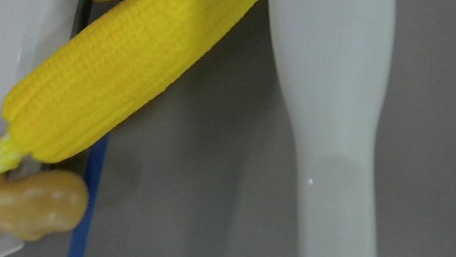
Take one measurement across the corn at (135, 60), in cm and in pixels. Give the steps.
Physical span ~ 4.8 cm
Opposite edges: (102, 16), (159, 92)
Apparent span = sqrt((159 - 102)**2 + (92 - 16)**2) = 95 px
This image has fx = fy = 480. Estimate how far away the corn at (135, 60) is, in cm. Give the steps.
Distance = focal length * physical span / apparent span = 480 * 4.8 / 95 = 24.3 cm
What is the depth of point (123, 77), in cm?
24.1
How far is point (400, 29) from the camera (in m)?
0.27
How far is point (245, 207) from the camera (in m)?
0.30
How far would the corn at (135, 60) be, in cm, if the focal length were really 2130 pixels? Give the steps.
Distance = focal length * physical span / apparent span = 2130 * 4.8 / 95 = 107.6 cm
